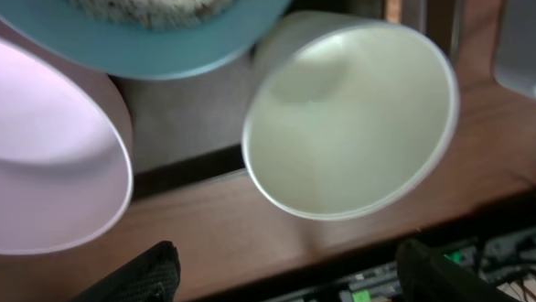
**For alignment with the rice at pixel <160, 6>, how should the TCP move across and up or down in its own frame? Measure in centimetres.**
In the gripper's frame, pointing the fingers straight at the rice at pixel <160, 6> calls for a shift of 5.5 cm left and 7.2 cm up.

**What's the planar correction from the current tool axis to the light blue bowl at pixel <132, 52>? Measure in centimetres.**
Aligning the claw with the light blue bowl at pixel <132, 52> in the tool frame takes 6.3 cm left and 5.5 cm up.

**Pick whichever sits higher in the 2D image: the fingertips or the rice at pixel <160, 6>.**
In the 2D image, the rice at pixel <160, 6> appears higher than the fingertips.

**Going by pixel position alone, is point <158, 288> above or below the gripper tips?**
Point <158, 288> appears below the gripper tips in the camera image.

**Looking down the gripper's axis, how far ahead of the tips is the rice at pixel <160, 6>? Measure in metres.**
Projected onto the approach axis, the distance from the fingertips to the rice at pixel <160, 6> comes to 0.074 m.

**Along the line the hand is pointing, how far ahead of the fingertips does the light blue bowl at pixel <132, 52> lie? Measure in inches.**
The gripper's remaining advance to be level with the light blue bowl at pixel <132, 52> is 2.2 in.

